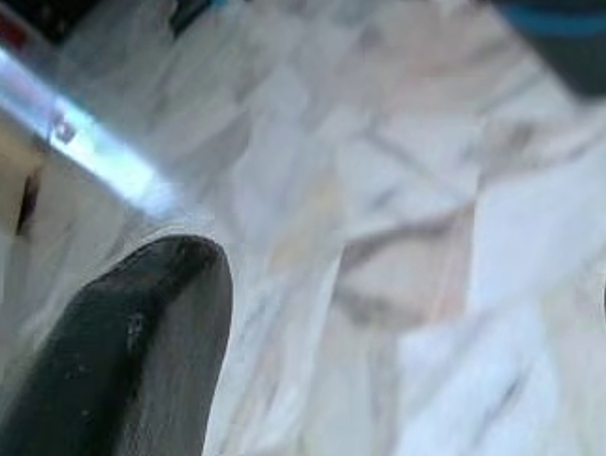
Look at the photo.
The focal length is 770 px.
Q1. Of point 93,375 and point 407,449, which lies nearer to the camera?
A1. point 93,375

Q2. Say whether point 27,383 is located less than 4 in from the camera that shot this. Answer yes or no.
A2. yes

Q3. Distance of point 192,293 from camera < 2.3 in? Answer yes or no.
A3. no

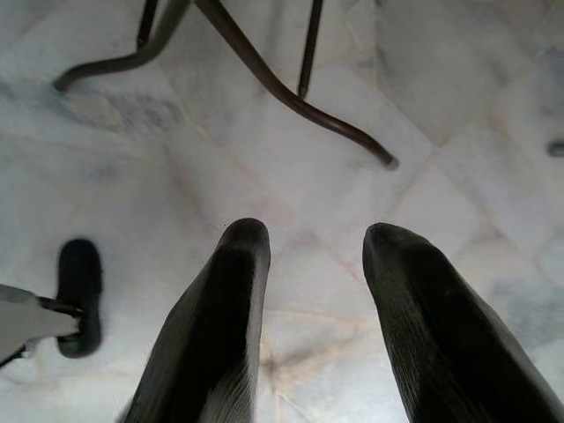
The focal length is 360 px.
Q4. Of point 122,115 and point 481,59, which lies nearer to the camera?
A4. point 122,115

Q5. Say whether point 291,334 is located less than 50 in from the camera that shot this. Answer yes or no.
A5. yes

Q6. Distance of point 72,349 from camera < 54 in? Answer yes or no.
A6. yes

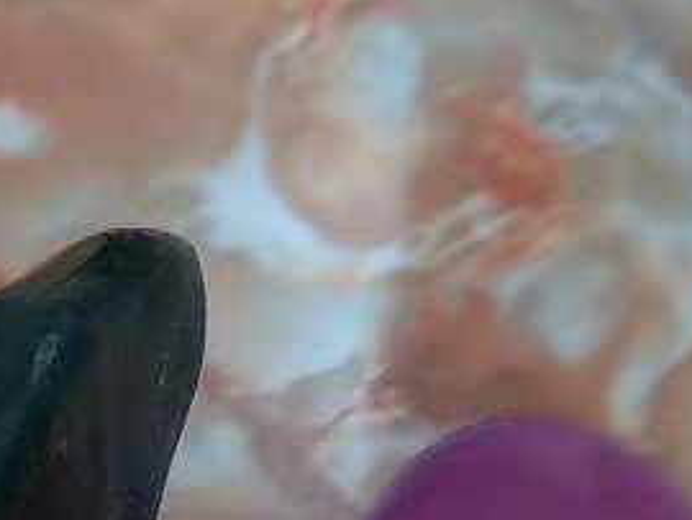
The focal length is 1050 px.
Q7. Of point 316,285 and point 547,464, which lies nearer to the camera?
A7. point 547,464

Q8. Say whether point 360,313 is located less than 4.7 in from the camera that shot this. Answer yes or no.
A8. no

Q9. Distance of point 483,52 from camera < 8.2 in? Answer yes or no.
A9. no

